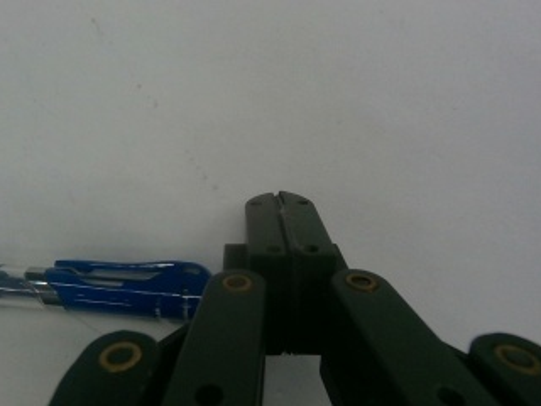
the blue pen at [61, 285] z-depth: 10.0 cm
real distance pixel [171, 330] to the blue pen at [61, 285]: 3.4 cm
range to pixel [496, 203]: 12.0 cm
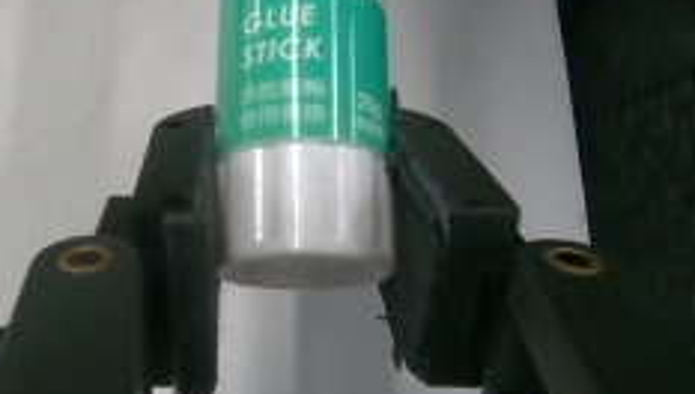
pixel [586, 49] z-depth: 24.3 cm
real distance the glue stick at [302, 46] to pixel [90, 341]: 6.0 cm
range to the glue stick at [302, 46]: 10.4 cm
